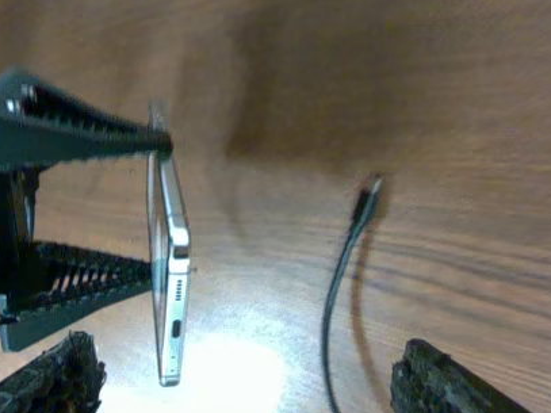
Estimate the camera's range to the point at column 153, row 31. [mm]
354
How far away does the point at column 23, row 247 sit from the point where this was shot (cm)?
22.8
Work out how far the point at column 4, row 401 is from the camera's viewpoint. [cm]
6.2
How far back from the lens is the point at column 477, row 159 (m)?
0.201
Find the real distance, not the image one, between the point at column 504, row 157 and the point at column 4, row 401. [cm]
19.7
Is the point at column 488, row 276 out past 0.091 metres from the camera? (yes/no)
Yes.
